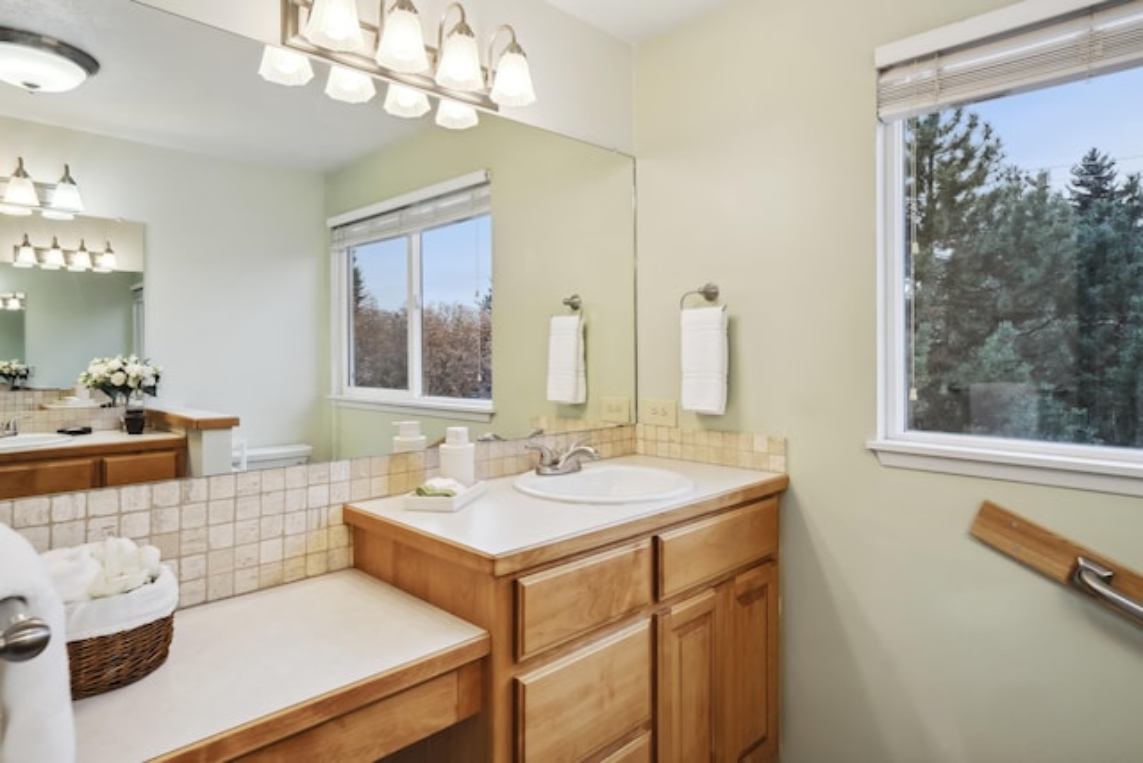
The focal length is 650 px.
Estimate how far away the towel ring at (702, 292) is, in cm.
209.6
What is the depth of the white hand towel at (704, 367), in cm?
203.5
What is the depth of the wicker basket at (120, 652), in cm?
94.7
